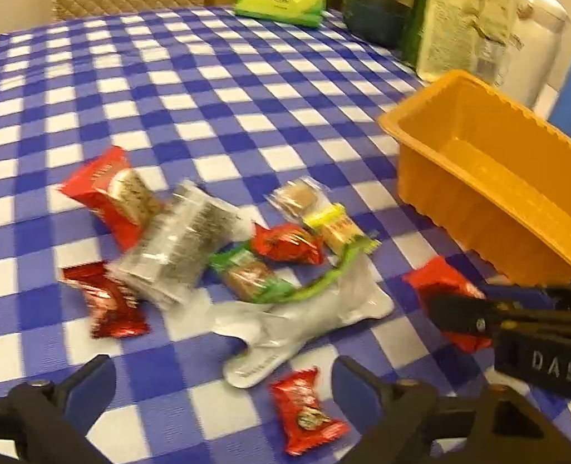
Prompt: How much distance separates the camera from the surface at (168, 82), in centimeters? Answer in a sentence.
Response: It's 39.8 cm away.

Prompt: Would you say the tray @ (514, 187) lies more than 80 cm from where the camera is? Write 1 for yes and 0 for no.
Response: 0

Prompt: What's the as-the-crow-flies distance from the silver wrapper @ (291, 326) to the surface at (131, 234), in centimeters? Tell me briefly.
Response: Best guess: 11.0 cm.

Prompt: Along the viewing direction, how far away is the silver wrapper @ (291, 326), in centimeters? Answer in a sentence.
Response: I'd estimate 20.8 cm.

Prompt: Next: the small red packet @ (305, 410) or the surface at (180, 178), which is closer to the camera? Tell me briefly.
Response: Should be the small red packet @ (305, 410).

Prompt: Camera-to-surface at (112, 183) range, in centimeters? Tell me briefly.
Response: 22.6 cm, roughly.

